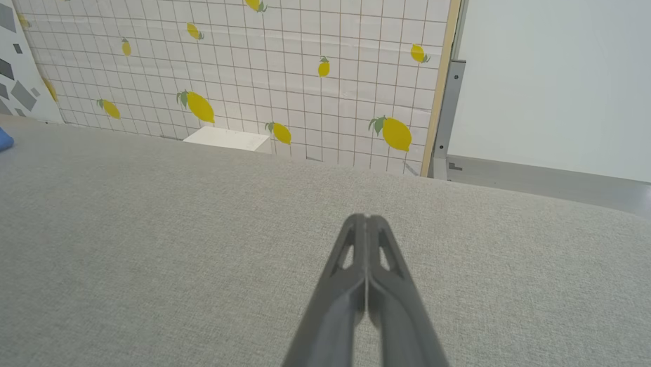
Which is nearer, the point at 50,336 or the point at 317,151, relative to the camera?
the point at 50,336

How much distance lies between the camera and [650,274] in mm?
296

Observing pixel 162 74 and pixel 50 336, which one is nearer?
pixel 50 336

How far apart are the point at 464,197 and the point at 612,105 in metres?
0.82

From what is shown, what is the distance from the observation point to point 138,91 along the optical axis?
111.1 cm

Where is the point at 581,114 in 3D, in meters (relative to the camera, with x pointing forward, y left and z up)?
(0.922, -0.725, 0.195)

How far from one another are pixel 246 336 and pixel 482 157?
101.6cm

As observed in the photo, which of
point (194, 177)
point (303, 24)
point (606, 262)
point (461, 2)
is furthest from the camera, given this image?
point (303, 24)

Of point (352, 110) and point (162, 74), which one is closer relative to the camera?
point (352, 110)

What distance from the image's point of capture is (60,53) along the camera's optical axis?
3.686 feet

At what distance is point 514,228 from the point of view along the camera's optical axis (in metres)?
0.35

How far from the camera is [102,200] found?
0.38 m

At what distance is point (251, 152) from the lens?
499mm

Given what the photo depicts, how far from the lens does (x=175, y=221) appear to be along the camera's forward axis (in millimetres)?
353

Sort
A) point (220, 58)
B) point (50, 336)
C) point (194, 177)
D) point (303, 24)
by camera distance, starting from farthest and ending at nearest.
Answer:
1. point (220, 58)
2. point (303, 24)
3. point (194, 177)
4. point (50, 336)

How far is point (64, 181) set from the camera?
0.42 metres

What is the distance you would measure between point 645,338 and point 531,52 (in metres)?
0.86

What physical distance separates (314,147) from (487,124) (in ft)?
1.72

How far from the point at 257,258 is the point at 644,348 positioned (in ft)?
1.02

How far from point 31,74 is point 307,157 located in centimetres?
98.0

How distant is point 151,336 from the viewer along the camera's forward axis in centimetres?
25.0

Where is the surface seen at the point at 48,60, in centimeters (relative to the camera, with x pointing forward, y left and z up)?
(115.1, 87.9, 38.9)

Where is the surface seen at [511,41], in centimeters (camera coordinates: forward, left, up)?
(89.0, -49.5, 37.8)
